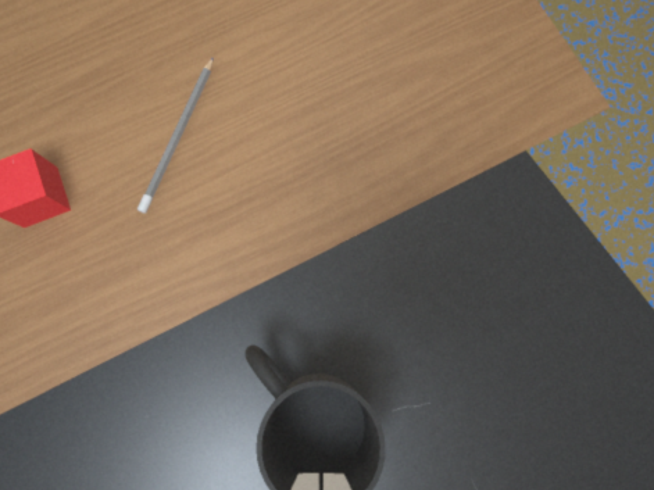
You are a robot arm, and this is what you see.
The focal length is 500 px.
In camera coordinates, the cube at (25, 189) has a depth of 14.0in.
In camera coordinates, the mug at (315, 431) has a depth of 14.2in.
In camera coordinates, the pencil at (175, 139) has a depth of 15.8in.
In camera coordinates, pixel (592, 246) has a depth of 15.8in.
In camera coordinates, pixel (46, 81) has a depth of 16.4in.
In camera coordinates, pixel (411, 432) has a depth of 14.5in.
